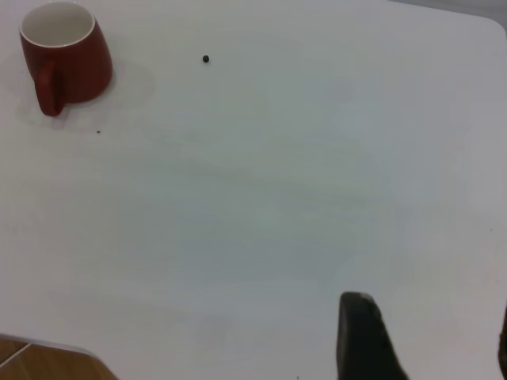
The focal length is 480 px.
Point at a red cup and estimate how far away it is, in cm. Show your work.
Position in the image: (67, 57)
Edges: (27, 67), (105, 43)
Size in pixels = √((105 − 27)² + (67 − 43)²) = 82 px
Real size ≈ 8.9 cm
Depth = focal length × real size ÷ size in pixels = 480 × 8.9 ÷ 82 = 52.1 cm
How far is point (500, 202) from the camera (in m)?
0.529
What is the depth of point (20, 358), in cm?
42.4
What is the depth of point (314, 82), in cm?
61.1
